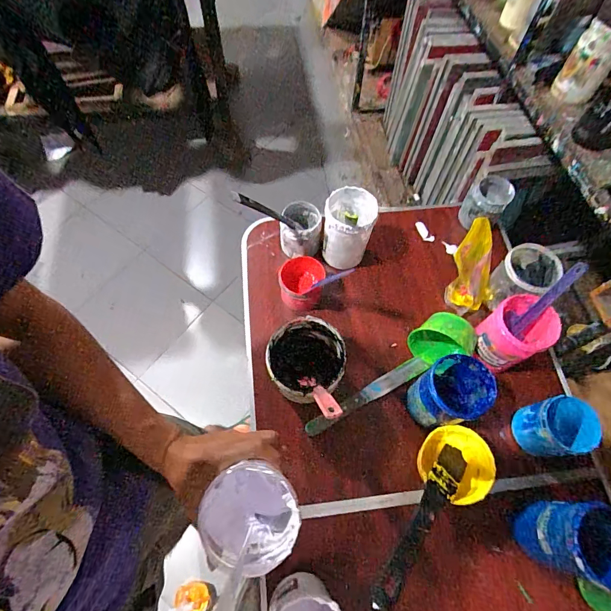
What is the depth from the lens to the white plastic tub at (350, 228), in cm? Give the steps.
Opposite edges: (351, 186), (347, 269)
Actual size across the view ≈ 16.6 cm
Size in the image = √((351 − 347)² + (269 − 186)²) = 83 px
Focal length ≈ 370 px
Distance = focal length × actual size ÷ size in the image = 370 × 16.6 ÷ 83 = 74.0 cm
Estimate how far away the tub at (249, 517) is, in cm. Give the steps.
Opposite edges: (248, 460), (248, 578)
Actual size across the view ≈ 12.9 cm
Size in the image = 578 − 460 = 118 px
Distance = focal length × actual size ÷ size in the image = 370 × 12.9 ÷ 118 = 40.4 cm
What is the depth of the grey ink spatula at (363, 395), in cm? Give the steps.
Opposite edges: (305, 432), (425, 361)
Actual size across the view ≈ 26.0 cm
Size in the image = √((425 − 305)² + (432 − 361)²) = 139 px
Distance = focal length × actual size ÷ size in the image = 370 × 26.0 ÷ 139 = 69.2 cm
